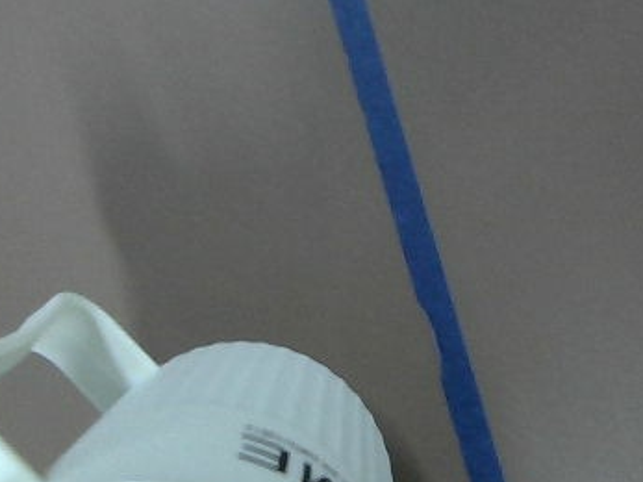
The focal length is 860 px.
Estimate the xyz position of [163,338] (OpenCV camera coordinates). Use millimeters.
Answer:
(-49, 30, 271)

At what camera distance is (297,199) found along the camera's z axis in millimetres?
259

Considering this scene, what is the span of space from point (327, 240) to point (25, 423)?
11.8 cm

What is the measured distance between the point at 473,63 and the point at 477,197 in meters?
0.039

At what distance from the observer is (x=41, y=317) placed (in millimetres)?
199

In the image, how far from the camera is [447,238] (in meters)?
0.251

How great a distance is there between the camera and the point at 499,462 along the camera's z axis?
0.835 ft

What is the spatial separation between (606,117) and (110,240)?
15.4cm

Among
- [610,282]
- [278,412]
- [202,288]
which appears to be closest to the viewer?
[278,412]

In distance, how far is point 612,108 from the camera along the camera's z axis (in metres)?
0.239

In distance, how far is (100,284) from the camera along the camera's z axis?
0.274 metres

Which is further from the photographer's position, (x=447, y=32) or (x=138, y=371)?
(x=447, y=32)

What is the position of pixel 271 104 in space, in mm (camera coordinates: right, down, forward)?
(-15, -41, 257)

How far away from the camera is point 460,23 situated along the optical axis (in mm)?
244

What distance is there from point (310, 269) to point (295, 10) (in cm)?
7.8

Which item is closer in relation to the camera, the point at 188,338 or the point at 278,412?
the point at 278,412

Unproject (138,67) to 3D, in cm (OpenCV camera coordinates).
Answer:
(-5.7, -5.4, 26.4)

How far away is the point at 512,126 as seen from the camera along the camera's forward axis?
0.245m

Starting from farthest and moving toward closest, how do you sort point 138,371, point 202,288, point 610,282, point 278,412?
point 202,288 > point 610,282 > point 138,371 > point 278,412

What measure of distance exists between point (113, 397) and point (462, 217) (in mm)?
112

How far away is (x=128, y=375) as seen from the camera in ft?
0.634

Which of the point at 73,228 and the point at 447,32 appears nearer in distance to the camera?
the point at 447,32

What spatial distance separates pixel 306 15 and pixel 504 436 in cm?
13.7
